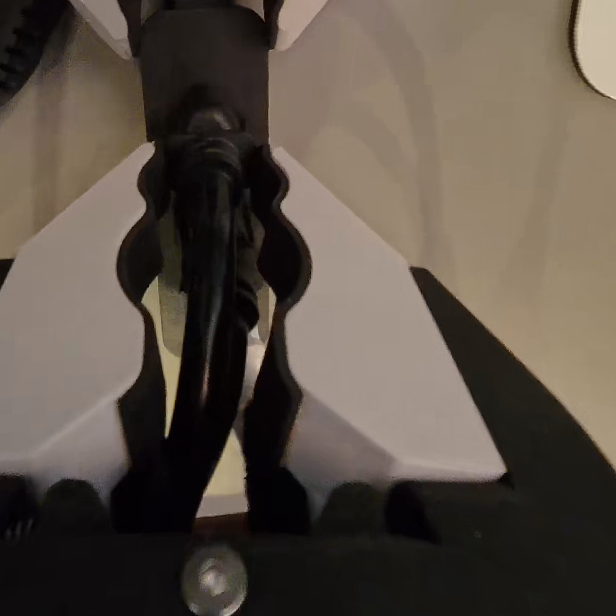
> how far away is the surface at <420, 80> from the surface at <366, 491>
(in m) Tell me briefly.
approx 0.164 meters
> how far away is the surface at <516, 472> from the surface at <43, 118>
(in m) Tell me briefly.
approx 0.165 meters
> how far away is the surface at <564, 101> from the surface at <576, 459>
(in m) Tell me briefly.
approx 0.177 meters
> Of the surface at <420, 80> and the surface at <516, 472>, which is a longer way from the camera? Tell me briefly.
It would be the surface at <420, 80>.
> how far away is the surface at <576, 459> from the camera in this shot
(in m) Tell me briefly.
It's about 0.076 meters away.
> Along the viewing direction, how far away is the surface at <366, 491>? (in m) Tell me briefly.
The depth is 0.067 meters.
> What's the distance to the surface at <564, 101> from the camera position? (in m) Tell me briefly.
Depth: 0.211 meters.
> i need the depth for the surface at <62, 121>
(in m) Tell me briefly.
The camera is 0.165 meters from the surface at <62, 121>.
